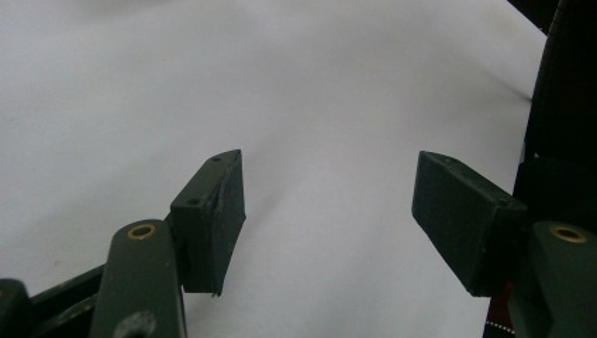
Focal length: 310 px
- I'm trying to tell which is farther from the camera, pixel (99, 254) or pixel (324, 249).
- pixel (324, 249)
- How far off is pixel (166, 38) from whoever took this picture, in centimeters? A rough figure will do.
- ~18 centimetres
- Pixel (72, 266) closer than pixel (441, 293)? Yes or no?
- yes
